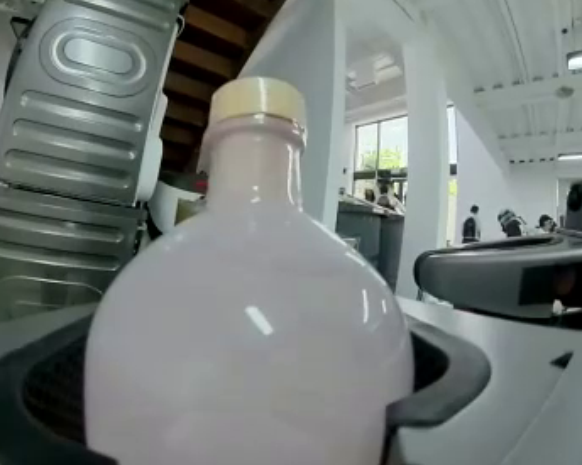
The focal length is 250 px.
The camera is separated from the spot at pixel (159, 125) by 0.85 m.
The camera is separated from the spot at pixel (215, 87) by 1.82 m.
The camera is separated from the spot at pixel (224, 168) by 0.07 m.
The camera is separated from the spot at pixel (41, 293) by 0.55 m.
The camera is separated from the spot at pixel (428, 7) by 1.29 m.
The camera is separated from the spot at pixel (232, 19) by 1.34 m.
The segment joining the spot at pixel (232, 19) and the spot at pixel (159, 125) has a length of 1.16 m.
